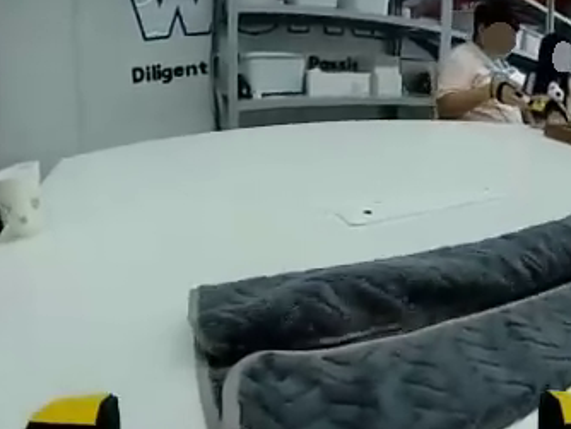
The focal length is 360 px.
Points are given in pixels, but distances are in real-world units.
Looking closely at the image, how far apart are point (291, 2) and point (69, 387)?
2191 mm

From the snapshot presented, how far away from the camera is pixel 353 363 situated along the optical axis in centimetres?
19.3

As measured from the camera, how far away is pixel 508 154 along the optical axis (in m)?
0.721

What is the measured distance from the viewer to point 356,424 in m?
0.149

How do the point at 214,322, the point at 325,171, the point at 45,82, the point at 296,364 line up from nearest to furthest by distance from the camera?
1. the point at 296,364
2. the point at 214,322
3. the point at 325,171
4. the point at 45,82

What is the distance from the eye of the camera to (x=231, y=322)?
208mm

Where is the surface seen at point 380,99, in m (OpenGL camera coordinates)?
(0.633, 0.794, -2.335)

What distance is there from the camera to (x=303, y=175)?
1.813ft

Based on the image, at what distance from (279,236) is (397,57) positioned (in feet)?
9.269

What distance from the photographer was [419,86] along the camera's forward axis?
266.6cm

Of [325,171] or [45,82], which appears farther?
[45,82]

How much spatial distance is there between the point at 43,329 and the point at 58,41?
2406 mm

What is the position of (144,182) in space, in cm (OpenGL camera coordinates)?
(-23.1, 5.5, -56.0)

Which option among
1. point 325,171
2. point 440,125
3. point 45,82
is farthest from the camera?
point 45,82

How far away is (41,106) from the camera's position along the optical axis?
191.1 cm

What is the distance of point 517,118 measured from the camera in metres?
1.274

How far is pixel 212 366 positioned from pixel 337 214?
253 millimetres

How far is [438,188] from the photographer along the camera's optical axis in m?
0.491

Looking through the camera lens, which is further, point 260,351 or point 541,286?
point 541,286

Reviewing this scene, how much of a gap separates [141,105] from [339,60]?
60.98 inches

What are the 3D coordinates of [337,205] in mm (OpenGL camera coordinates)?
(63, 11, -439)

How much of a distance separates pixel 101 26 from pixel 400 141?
7.253ft
